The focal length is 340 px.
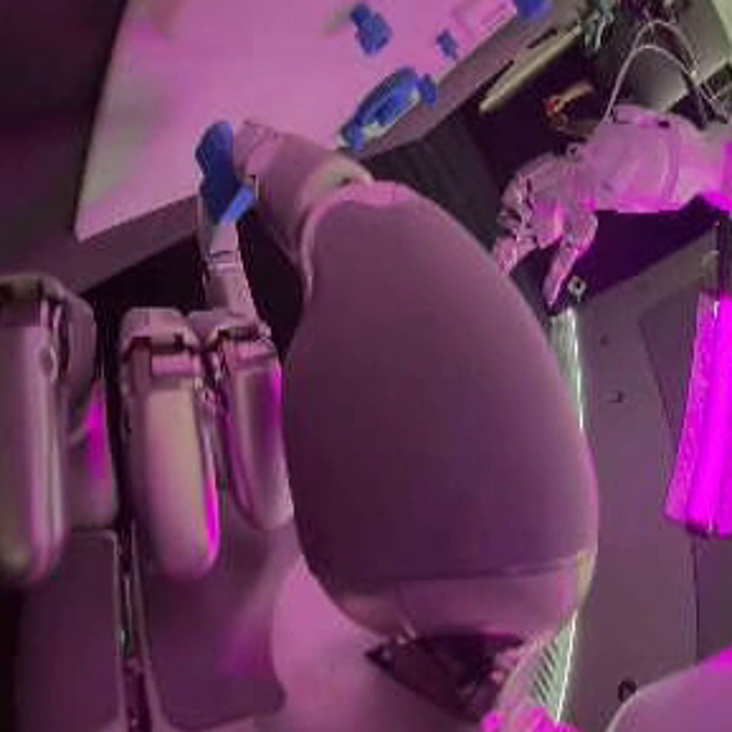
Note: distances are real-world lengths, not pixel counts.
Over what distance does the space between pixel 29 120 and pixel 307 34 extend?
9.9 cm

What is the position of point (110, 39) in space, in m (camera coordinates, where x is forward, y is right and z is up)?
(0.058, -0.071, 0.071)

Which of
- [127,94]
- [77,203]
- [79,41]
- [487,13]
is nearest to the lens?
[79,41]

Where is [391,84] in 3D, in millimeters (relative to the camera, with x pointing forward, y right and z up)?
(227, 26, 172)

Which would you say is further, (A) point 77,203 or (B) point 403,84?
(B) point 403,84

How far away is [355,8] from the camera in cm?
9.7

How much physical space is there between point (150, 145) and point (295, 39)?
71 millimetres

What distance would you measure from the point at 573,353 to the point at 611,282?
0.68m

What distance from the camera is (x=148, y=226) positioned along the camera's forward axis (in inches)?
7.19

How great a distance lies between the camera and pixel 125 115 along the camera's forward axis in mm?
83

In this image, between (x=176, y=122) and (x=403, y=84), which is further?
(x=403, y=84)

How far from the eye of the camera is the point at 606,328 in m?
2.14

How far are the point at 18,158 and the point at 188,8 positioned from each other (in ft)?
0.24

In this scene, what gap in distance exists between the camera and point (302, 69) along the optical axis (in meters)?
0.14

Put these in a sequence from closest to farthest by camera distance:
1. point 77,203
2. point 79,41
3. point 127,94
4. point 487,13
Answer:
point 79,41 < point 127,94 < point 77,203 < point 487,13

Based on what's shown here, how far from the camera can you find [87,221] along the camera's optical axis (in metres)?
0.12

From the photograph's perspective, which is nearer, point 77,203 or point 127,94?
point 127,94

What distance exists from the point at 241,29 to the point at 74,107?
60 mm

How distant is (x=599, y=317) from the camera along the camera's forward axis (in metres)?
2.25

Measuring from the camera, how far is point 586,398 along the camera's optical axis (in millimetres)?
1903

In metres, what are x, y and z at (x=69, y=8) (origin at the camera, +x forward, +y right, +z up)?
(0.041, -0.070, 0.066)

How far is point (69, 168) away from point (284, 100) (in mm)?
115

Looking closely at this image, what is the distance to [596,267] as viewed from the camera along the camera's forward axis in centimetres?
235.7
